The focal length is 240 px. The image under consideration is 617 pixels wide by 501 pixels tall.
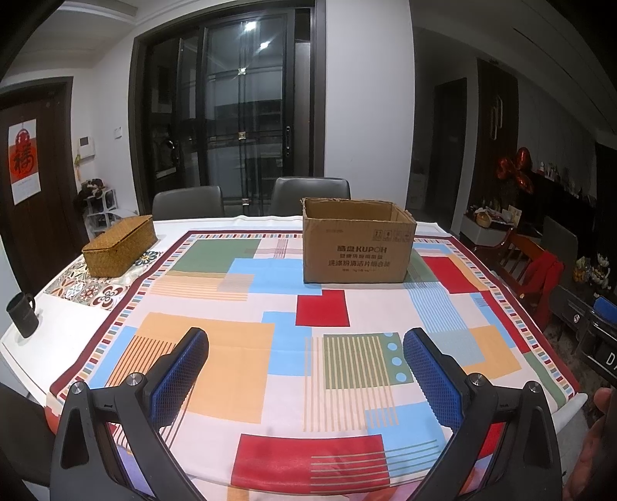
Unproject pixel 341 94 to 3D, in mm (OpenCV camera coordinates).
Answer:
(220, -1040, 1194)

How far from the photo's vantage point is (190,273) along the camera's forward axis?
0.536m

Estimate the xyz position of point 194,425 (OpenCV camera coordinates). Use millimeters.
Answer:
(-143, 210, 226)

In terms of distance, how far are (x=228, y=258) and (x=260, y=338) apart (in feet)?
0.995

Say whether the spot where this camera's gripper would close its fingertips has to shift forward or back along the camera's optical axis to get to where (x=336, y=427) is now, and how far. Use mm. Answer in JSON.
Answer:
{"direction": "forward", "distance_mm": 110}

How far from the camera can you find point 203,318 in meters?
0.406

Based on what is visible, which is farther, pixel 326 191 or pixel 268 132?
pixel 268 132

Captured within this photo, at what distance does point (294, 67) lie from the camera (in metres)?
1.181

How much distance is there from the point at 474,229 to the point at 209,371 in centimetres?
259.3

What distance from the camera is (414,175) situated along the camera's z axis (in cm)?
320.8

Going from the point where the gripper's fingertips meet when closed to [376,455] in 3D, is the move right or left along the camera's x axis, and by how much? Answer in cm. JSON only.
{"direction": "right", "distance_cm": 8.4}

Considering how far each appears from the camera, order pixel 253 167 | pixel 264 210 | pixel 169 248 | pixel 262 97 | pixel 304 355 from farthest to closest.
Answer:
pixel 264 210, pixel 253 167, pixel 262 97, pixel 169 248, pixel 304 355

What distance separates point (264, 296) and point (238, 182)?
1411mm

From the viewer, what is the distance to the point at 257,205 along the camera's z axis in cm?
173.6

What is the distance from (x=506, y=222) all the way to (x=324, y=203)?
8.192ft

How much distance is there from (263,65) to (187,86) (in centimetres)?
61.4

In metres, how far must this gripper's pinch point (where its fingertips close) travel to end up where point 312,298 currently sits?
0.337

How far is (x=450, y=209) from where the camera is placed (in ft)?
8.457

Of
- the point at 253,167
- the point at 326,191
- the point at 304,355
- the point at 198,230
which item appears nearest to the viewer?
the point at 304,355

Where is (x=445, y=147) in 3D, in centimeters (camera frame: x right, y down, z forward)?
(191.6, -157.6, 255.4)

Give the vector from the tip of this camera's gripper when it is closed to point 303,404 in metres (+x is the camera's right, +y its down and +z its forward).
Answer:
(-0.003, 0.152, 0.140)

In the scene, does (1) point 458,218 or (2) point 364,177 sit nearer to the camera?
(2) point 364,177

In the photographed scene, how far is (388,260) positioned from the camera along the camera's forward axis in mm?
477

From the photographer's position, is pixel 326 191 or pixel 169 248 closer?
pixel 169 248

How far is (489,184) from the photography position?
1.976 metres

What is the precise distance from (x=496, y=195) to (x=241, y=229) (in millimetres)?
2805

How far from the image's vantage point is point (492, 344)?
327mm
